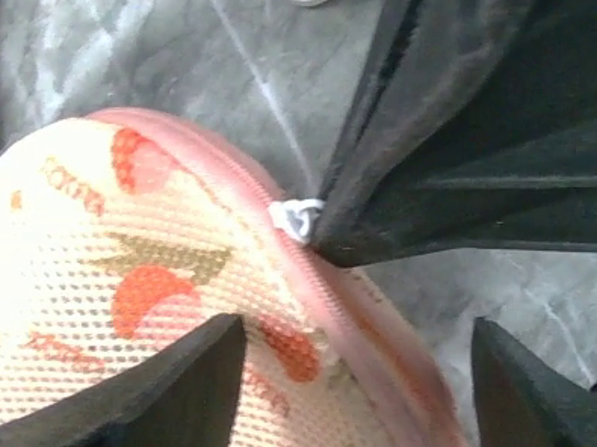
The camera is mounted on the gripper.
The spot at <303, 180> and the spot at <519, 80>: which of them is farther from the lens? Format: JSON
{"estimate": "spot at <303, 180>"}

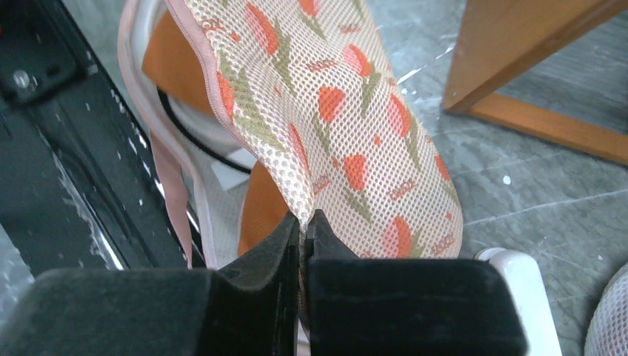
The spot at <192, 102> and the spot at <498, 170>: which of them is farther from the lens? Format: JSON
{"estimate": "spot at <498, 170>"}

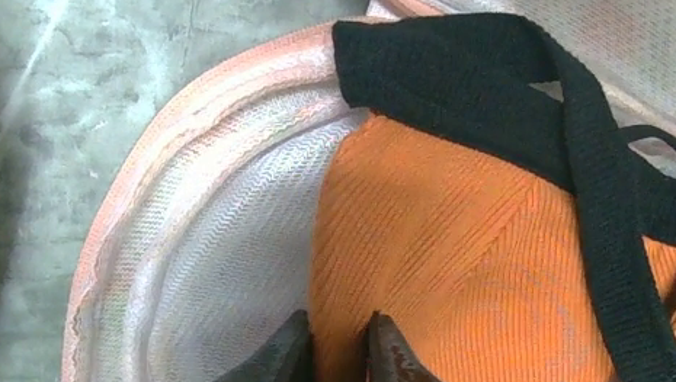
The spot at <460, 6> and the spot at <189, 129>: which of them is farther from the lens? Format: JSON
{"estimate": "spot at <460, 6>"}

